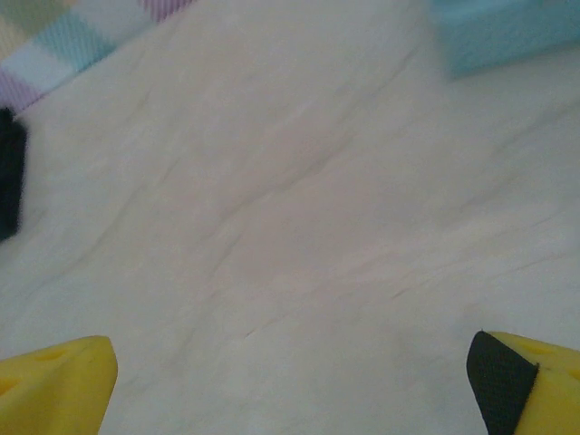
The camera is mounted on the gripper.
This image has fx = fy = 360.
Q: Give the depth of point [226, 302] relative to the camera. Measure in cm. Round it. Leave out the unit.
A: 34
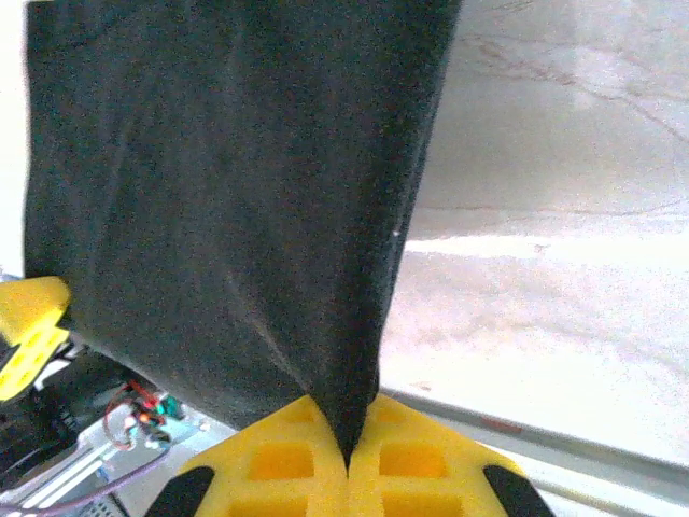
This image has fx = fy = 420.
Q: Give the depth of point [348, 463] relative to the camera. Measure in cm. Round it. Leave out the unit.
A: 6
